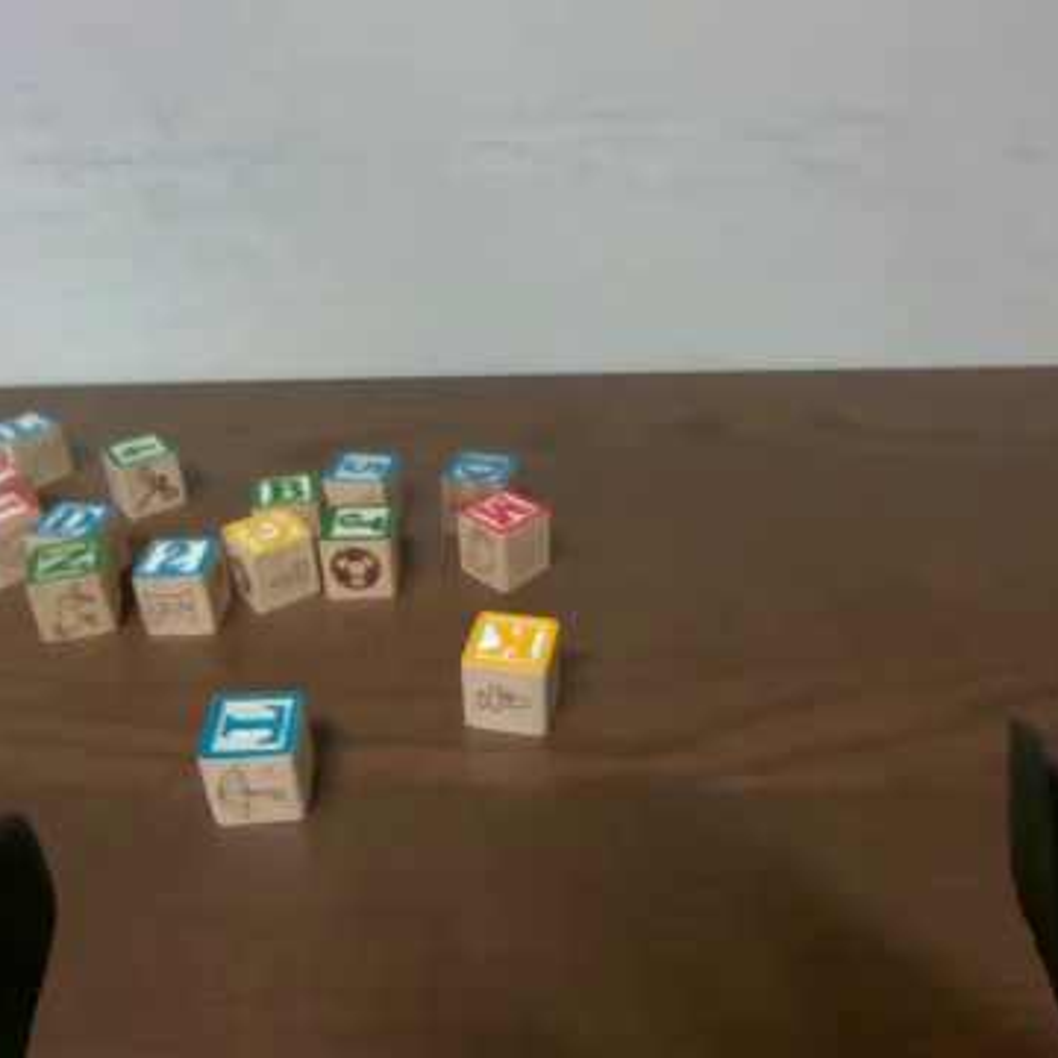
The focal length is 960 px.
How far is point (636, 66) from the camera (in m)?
0.51
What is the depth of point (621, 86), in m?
0.52
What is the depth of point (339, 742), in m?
0.34
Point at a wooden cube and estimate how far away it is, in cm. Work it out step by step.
Pixel: (257, 736)
Edges: (255, 695), (255, 821)
Apparent size = 821 - 695 = 126 px
Physical size ~ 4.0 cm
Depth = focal length * physical size / apparent size = 960 * 4.0 / 126 = 30.5 cm
